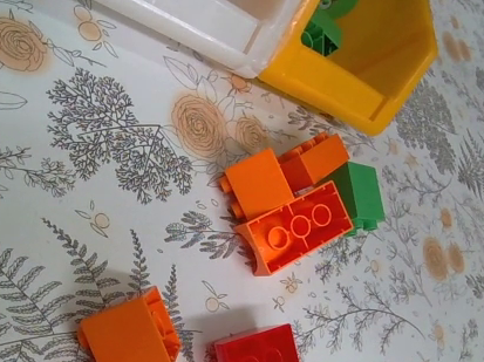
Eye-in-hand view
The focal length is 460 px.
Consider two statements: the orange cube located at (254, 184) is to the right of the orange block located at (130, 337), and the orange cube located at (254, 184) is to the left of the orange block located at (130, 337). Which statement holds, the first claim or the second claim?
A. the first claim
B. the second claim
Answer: A
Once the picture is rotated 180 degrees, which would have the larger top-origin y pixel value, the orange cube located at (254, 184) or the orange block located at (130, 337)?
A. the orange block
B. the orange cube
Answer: B
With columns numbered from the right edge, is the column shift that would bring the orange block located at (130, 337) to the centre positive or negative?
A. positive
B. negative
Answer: B
